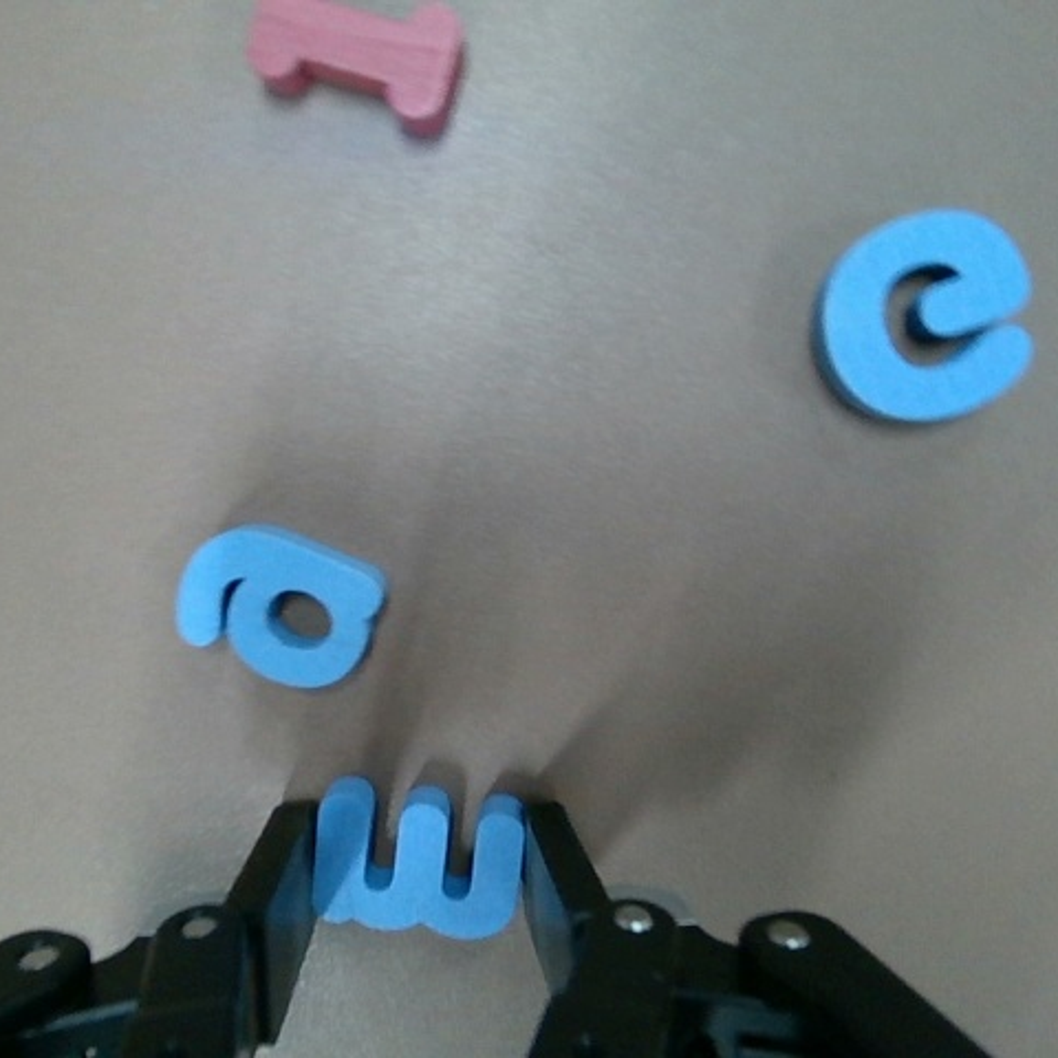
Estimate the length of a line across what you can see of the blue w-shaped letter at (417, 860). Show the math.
Physical span ≈ 2.6 cm
Endpoints: (410, 929), (426, 785)
Span in the image = sqrt((426 - 410)^2 + (929 - 785)^2) = 145 px
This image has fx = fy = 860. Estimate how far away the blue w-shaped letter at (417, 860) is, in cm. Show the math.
Depth = focal length * physical span / span in the image = 860 * 2.6 / 145 = 15.4 cm
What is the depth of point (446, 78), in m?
0.132
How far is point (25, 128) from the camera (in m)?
0.143
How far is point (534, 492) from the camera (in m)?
0.146
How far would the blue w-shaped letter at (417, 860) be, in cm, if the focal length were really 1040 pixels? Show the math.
Depth = focal length * physical span / span in the image = 1040 * 2.6 / 145 = 18.6 cm
